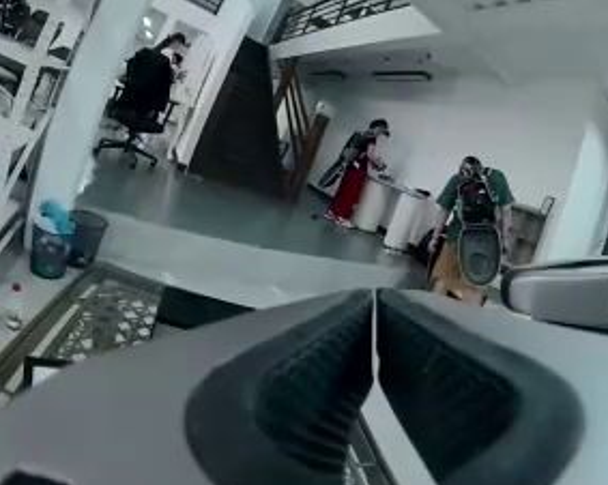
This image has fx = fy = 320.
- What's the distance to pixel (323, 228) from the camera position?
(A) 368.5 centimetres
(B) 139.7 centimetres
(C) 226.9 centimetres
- (A)
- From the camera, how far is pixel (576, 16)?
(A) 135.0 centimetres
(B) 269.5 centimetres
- (A)
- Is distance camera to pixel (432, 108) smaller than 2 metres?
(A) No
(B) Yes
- (A)
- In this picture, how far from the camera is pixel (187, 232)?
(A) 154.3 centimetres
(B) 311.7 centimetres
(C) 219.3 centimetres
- (C)
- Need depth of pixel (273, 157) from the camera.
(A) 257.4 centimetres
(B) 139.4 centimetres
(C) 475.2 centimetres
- (C)
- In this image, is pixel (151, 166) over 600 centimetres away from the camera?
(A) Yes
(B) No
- (B)
